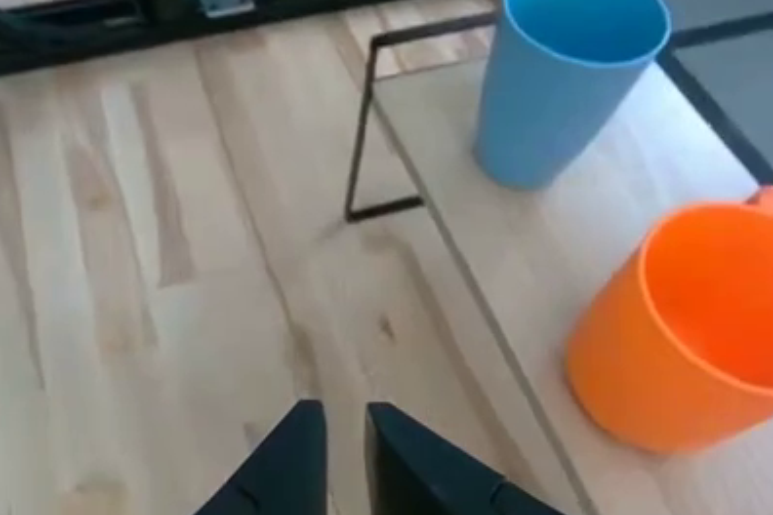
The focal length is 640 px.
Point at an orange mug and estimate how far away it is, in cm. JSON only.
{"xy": [721, 334], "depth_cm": 29.6}
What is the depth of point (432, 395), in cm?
47.4
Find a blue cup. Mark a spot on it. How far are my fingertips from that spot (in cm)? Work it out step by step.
Where the fingertips would meet: at (360, 429), depth ~ 10.9 cm
Blue cup: at (582, 32), depth ~ 33.5 cm
Ahead = object depth - fingertip depth = 33.5 - 10.9 = 22.6 cm
Right of the fingertips ~ 14.0 cm
Down from the fingertips ~ -17.2 cm
Straight-line distance = sqrt(ahead**2 + right**2 + down**2) = sqrt(22.6**2 + 14.0**2 + (-17.2)**2) = 31.7 cm
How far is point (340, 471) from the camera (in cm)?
44.6
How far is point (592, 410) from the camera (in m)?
0.299
